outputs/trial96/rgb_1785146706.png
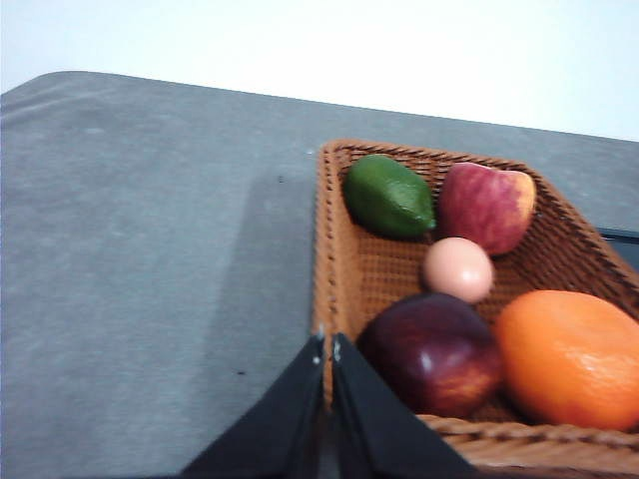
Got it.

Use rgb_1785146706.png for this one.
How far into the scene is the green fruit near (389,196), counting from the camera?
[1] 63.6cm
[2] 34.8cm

2

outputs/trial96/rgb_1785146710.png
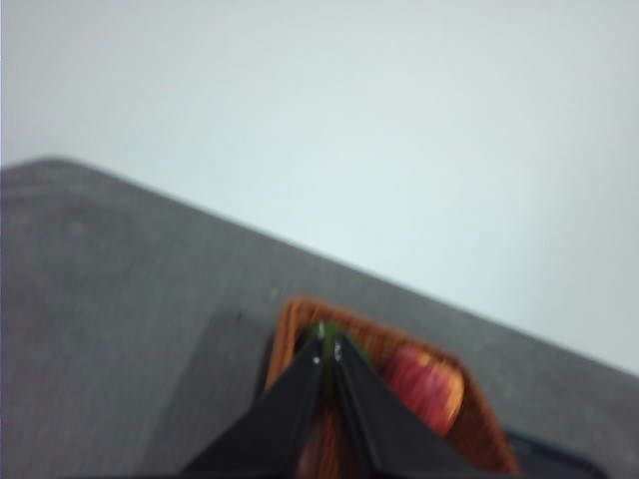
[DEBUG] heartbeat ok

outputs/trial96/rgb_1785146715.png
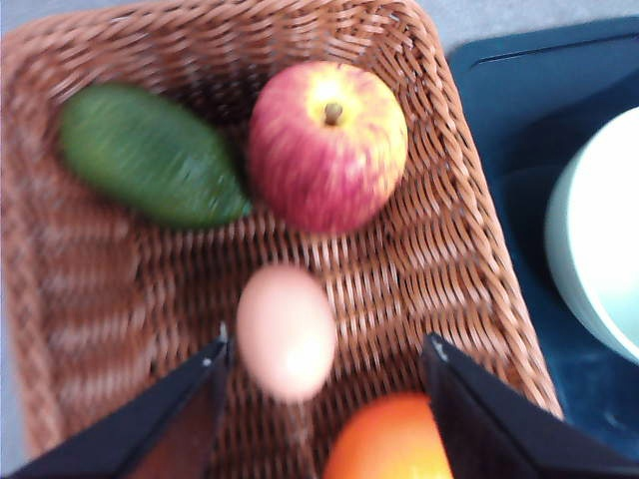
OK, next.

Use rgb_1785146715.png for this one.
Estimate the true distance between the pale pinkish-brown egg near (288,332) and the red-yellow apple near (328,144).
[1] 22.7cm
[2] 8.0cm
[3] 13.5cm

2

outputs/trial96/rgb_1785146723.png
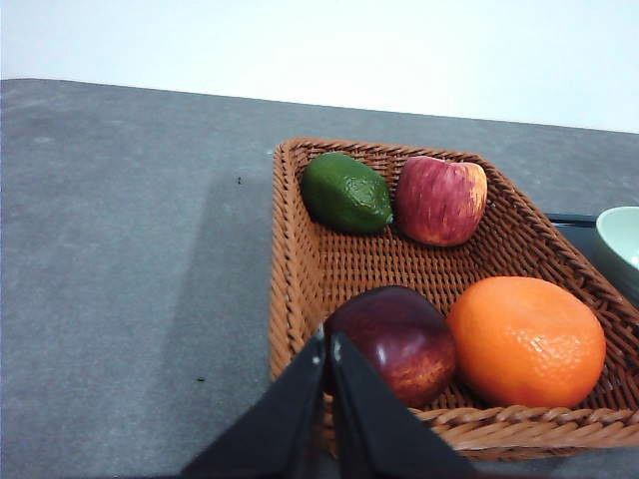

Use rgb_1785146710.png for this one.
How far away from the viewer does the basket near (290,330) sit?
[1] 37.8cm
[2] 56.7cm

1

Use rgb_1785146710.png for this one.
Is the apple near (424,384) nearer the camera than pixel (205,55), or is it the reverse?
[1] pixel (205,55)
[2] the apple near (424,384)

2

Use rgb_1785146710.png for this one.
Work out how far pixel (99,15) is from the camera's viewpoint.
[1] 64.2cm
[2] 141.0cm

1

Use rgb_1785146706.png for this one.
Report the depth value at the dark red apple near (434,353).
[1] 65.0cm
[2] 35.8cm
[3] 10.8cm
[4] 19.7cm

4

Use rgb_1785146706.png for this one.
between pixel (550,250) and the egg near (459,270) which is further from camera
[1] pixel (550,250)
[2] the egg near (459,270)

1

